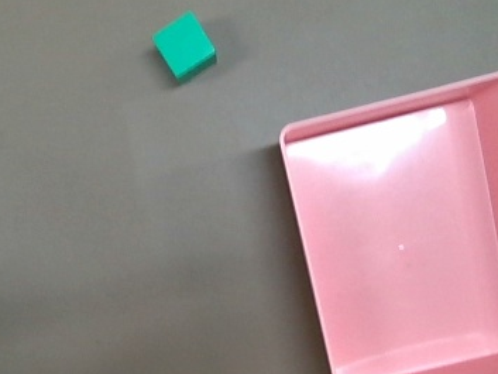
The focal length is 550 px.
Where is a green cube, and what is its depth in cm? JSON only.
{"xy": [182, 43], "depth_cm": 55.9}
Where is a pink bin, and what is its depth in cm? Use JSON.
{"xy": [418, 189], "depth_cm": 62.2}
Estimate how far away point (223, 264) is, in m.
0.642
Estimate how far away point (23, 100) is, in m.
0.618
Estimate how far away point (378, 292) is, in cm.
64.2
